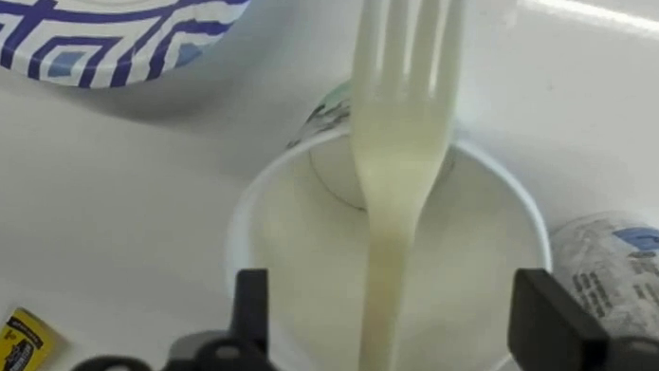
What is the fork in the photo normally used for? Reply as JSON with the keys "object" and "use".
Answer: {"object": "fork", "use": "picking up and eating food"}
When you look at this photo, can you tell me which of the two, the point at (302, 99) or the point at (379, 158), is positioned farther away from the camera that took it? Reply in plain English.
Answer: Between the point at (302, 99) and the point at (379, 158), the more distant from the lens is the point at (302, 99).
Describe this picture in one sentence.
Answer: A pale plastic fork is held over a white cup or bowl on a white surface, with part of a blue-and-white patterned plate, a printed can-like object and a small yellow item around it, and dark gripper parts at the bottom.
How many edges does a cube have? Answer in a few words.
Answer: Twelve edges.
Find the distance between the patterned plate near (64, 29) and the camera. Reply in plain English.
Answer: Seen from the camera, the patterned plate near (64, 29) lies at a depth of 26.0 centimetres.
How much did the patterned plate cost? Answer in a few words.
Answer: Can't tell from the photo.
